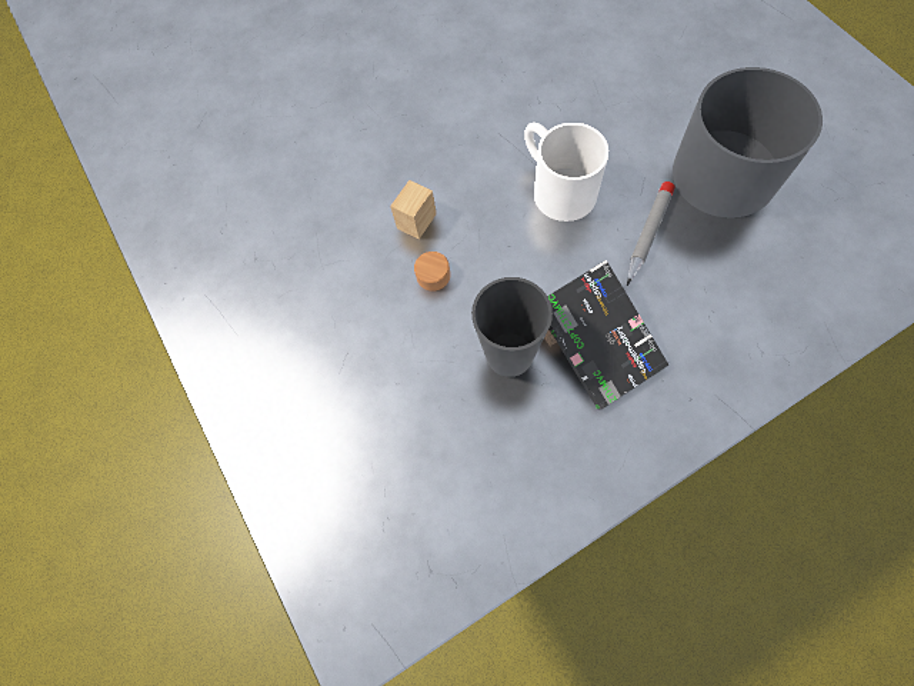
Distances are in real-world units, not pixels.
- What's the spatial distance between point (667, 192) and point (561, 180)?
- 14.0 cm
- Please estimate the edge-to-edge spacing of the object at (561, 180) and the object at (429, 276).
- 12.8 cm
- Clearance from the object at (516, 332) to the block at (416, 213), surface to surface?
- 14.4 cm
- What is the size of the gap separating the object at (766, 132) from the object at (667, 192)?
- 0.6 cm
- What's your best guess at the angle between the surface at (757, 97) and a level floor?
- 89°
